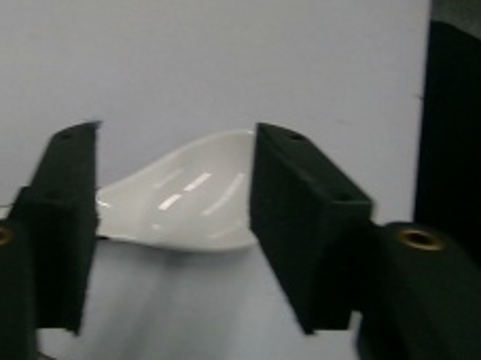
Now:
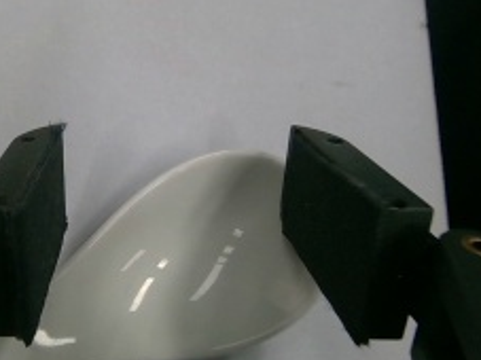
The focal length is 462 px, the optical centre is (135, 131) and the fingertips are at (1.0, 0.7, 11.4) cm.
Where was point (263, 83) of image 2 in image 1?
[281, 110]
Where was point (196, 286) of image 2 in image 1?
[206, 206]
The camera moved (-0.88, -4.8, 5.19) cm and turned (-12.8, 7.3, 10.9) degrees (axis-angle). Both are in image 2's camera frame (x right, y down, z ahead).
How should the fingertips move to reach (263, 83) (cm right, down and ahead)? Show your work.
Same point in image 1: (281, 110)
Lens distortion: small
With the camera's turn undone = (281, 110) rotated by (12.8, -7.3, -10.9) degrees = (207, -16)
Shift in y = -16 − 83 = -99 px
Pixels from centre = -16 − 131 = -147 px
Depth = (focal length × move down − pixels from centre × move ahead) / shift = (462 × (-4.8) − (-147) × 5.19) / (-99) = (-2217.6 − (-762.93)) / (-99) = -1454.67 / (-99) = 14.7 cm
Right of the camera = (x − centre x) × depth / focal length = (263 − 135) × 14.7 / 462 = 4.1 cm
Down from the camera = (y − centre y) × depth / focal length = (83 − 131) × 14.7 / 462 = -1.5 cm
From the fingertips = (right, down, depth) − fingertips = (4.1, -1.5, 14.7) − (1.0, 0.7, 11.4) = (3.1, -2.2, 3.3) cm
Between the fingers? no
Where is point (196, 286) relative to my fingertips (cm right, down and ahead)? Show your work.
Same point in image 1: (206, 206)
Lens distortion: small
With the camera's turn undone = (206, 206) rotated by (12.8, -7.3, -10.9) degrees = (149, 93)
Shift in y = 93 − 286 = -193 px
Pixels from centre = 93 − 131 = -38 px
Depth = (focal length × move down − pixels from centre × move ahead) / shift = (462 × (-4.8) − (-38) × 5.19) / (-193) = (-2217.6 − (-197.22)) / (-193) = -2020.38 / (-193) = 10.5 cm
Right of the camera = (x − centre x) × depth / focal length = (196 − 135) × 10.5 / 462 = 1.4 cm
Down from the camera = (y − centre y) × depth / focal length = (286 − 131) × 10.5 / 462 = 3.5 cm
From the fingertips = (right, down, depth) − fingertips = (1.4, 3.5, 10.5) − (1.0, 0.7, 11.4) = (0.4, 2.8, -0.9) cm
Between the fingers? no
